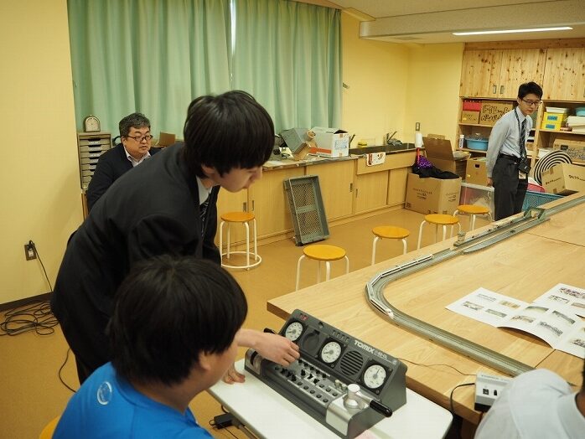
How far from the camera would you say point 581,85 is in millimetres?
5387

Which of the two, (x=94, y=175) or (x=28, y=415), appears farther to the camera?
(x=94, y=175)

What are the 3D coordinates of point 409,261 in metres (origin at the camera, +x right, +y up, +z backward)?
(0.52, -0.19, -2.15)

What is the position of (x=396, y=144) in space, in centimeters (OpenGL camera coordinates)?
(138, 100, -639)

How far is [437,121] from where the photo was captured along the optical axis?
21.9 ft

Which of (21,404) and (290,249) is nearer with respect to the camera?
(21,404)

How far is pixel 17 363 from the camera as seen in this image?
8.80 ft

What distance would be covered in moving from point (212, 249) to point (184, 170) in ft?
1.39

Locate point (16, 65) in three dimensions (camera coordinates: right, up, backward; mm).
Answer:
(-1737, 967, -3021)

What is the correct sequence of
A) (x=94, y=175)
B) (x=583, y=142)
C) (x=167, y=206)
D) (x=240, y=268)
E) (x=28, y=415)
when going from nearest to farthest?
(x=167, y=206)
(x=28, y=415)
(x=94, y=175)
(x=240, y=268)
(x=583, y=142)

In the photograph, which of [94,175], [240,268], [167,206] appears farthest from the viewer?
[240,268]

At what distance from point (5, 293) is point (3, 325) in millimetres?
262

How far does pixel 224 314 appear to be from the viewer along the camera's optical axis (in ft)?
2.51

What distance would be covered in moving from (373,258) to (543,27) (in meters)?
2.89

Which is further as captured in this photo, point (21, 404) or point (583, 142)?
point (583, 142)

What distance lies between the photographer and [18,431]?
216cm

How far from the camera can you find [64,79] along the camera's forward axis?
10.6ft

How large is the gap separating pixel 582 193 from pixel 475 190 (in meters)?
1.88

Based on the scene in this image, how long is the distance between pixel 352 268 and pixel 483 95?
3482mm

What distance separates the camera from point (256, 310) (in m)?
3.29

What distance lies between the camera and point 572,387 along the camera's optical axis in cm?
109

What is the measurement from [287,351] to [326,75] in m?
4.71

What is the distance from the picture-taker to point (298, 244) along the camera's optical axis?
4.68 m
